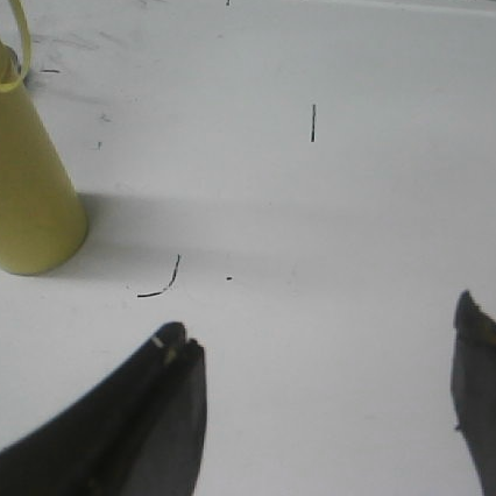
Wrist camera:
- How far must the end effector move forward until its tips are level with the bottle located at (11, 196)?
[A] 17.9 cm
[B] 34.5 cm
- [A] 17.9 cm
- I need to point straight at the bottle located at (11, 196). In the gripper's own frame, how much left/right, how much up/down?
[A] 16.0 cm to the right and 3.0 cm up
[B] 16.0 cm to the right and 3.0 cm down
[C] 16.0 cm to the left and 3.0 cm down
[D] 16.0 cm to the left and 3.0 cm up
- [C] 16.0 cm to the left and 3.0 cm down
